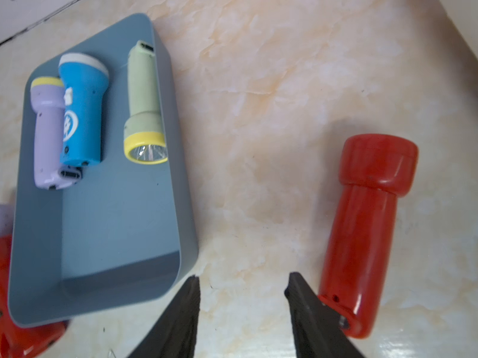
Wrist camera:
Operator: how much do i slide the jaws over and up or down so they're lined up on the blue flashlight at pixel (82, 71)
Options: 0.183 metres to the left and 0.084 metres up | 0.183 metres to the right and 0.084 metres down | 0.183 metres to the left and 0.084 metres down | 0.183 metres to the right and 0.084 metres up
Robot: 0.183 metres to the left and 0.084 metres up
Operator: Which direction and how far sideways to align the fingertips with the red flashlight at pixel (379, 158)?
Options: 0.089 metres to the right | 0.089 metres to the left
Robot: 0.089 metres to the right
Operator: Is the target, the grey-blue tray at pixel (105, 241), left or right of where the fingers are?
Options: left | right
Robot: left
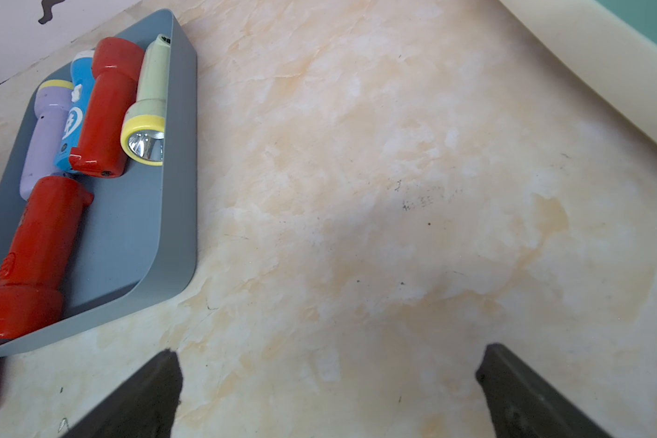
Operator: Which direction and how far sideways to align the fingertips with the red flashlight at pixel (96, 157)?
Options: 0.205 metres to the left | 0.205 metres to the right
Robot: 0.205 metres to the left
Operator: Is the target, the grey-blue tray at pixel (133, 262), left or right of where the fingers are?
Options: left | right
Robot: left
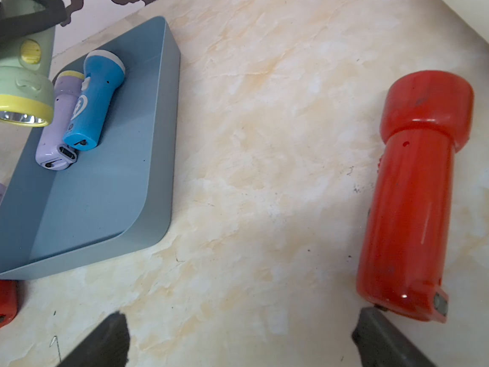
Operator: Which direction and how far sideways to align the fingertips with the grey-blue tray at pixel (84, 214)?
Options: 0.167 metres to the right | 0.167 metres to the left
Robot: 0.167 metres to the left
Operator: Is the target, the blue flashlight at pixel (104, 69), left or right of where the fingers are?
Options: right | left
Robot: left
